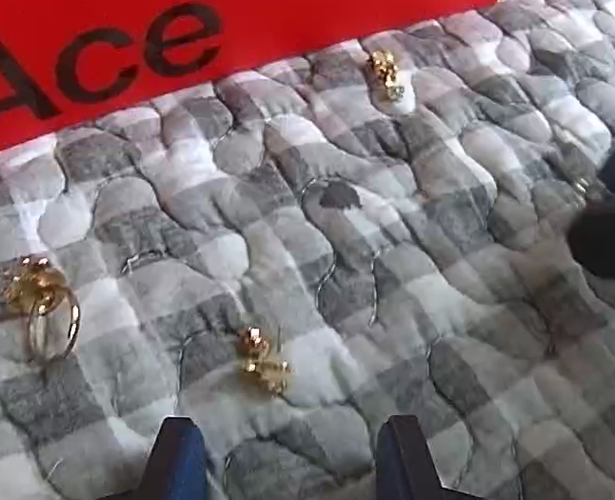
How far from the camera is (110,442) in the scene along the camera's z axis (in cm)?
12.2

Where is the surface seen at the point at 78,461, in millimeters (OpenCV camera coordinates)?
(-42, 38, 119)

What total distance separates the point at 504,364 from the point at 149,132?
0.338 feet

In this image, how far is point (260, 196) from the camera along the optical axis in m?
0.163

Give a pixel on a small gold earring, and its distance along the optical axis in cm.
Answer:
(261,360), 13.6 cm

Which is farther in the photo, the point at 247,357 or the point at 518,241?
the point at 518,241

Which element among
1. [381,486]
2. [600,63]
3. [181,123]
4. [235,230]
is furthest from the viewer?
[600,63]

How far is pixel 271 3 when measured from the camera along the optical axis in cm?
17.8

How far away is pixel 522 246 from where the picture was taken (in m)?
0.158

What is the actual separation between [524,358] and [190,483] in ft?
0.241

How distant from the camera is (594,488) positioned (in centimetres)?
12.2

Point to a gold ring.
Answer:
(46, 311)

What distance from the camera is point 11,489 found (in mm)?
114

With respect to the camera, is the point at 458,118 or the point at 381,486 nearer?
the point at 381,486

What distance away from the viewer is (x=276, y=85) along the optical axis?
18.9 cm

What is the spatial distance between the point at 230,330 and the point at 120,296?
0.025 metres

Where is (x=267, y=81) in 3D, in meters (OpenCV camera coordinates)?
(-0.011, -0.046, 0.190)

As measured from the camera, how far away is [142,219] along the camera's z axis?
0.157 meters

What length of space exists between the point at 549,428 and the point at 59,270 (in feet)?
0.345
